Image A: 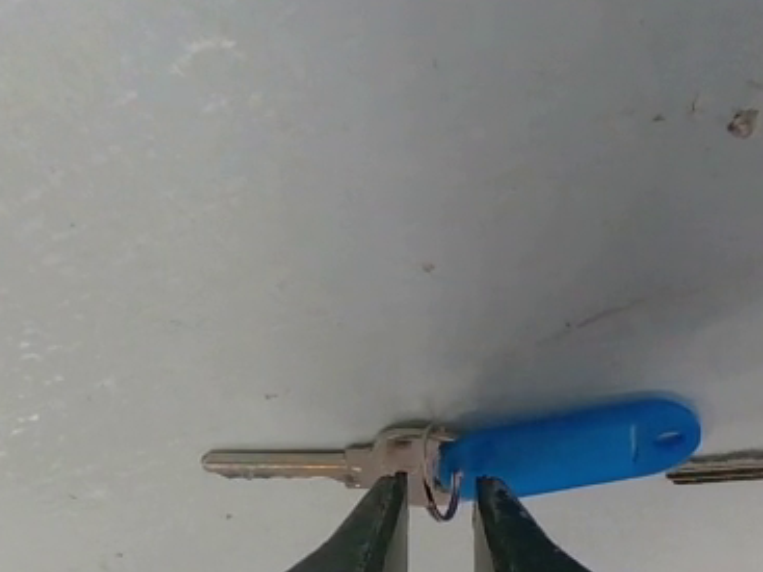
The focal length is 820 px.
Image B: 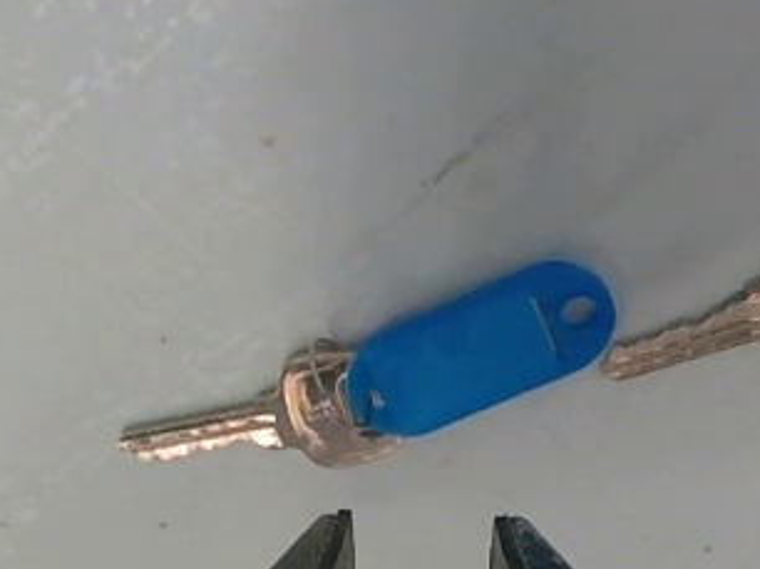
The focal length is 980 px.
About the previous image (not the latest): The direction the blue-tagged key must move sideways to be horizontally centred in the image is left.
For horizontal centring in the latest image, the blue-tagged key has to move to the left.
